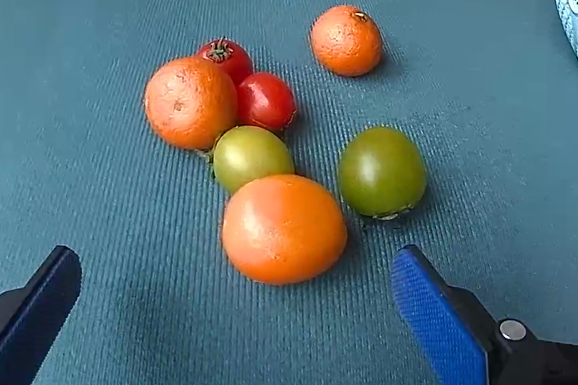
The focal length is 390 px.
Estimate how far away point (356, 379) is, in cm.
10.8
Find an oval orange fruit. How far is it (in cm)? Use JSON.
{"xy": [347, 43], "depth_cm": 18.7}
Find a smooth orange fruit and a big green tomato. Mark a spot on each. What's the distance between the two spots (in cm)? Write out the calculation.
Smooth orange fruit: pixel (284, 224), depth ≈ 11.5 cm
Big green tomato: pixel (381, 170), depth ≈ 13.1 cm
Difference across the image ≈ 4.0 cm
Depth difference = 13.1 − 11.5 = 1.6 cm
Straight-line distance = √(difference across the image² + depth difference²) = √(4.0² + 1.6²) = 4.3 cm
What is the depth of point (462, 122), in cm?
18.2
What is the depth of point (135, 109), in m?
0.187
